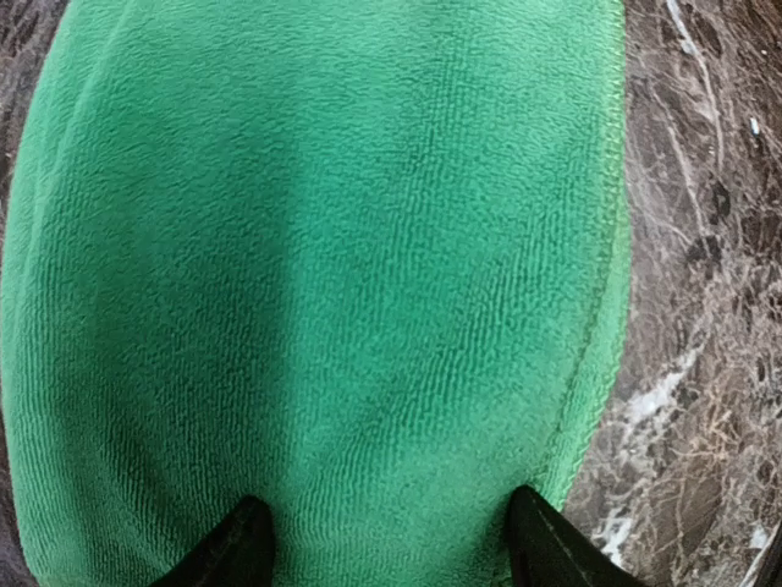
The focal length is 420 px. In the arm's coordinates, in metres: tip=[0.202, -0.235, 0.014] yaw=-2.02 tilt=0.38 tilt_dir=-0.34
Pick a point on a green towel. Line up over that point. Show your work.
Green towel: pixel (315, 263)
Spot straight below the gripper: (390, 517)
Gap right in the image ≈ -0.014 m
Gap up in the image ≈ 0.061 m
Image right, in the arm's axes = (cos(yaw), sin(yaw)) = (cos(-2.02), sin(-2.02)) = (-0.434, -0.901)
Image up, in the arm's axes = (-sin(yaw), cos(yaw)) = (0.901, -0.434)
Move = gap right × image right + gap up × image up = -0.014 × (-0.434, -0.901) + 0.061 × (0.901, -0.434) = (0.061, -0.014) m
Goal = tip + move = (0.202, -0.235) + (0.061, -0.014) = (0.263, -0.249) m
Length of the move = √(0.061² + (-0.014)²) = 0.063 m
Already lined up (within 0.02 m)? 0.063 ≥ 0.02, so no
